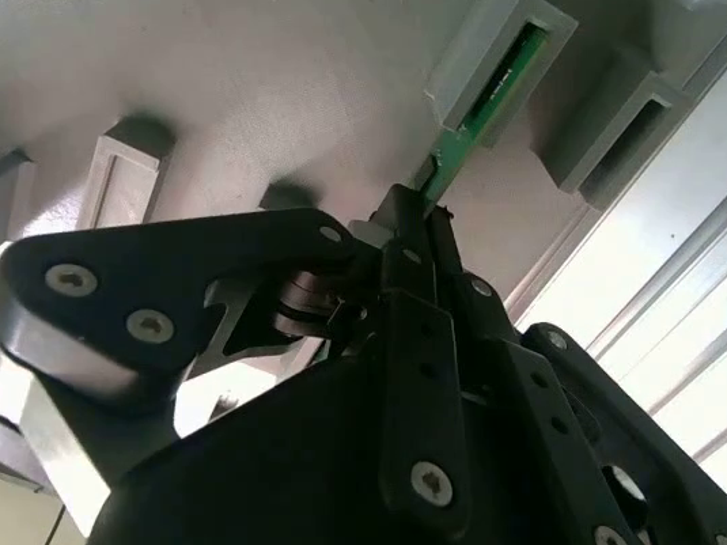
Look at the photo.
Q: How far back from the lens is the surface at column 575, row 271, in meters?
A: The depth is 0.187 meters.
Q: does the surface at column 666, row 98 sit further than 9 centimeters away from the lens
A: yes
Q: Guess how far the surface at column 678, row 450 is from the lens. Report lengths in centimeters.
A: That's 10.2 centimeters.
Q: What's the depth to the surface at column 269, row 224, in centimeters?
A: It's roughly 10.9 centimeters from the lens.
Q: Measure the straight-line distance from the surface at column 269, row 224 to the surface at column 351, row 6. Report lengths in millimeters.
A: 68 millimeters or so.
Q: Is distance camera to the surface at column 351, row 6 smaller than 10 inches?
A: yes
